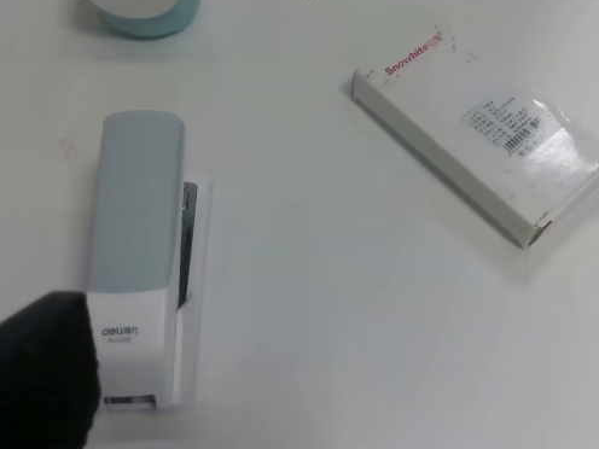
### What advance is still needed to bring the fingertips level with the white box at column 524, row 162? I need it in centimeters. Roughly is fine.
29 centimetres

### What's the remaining forward stroke to the stapler at column 149, row 243? I need it in centimeters. Roughly is fine.
21 centimetres

### Is the gripper more to the left than the stapler at column 149, row 243 is? Yes or no?
No

### The white box at column 524, row 162, left of the hand or right of it?
Right

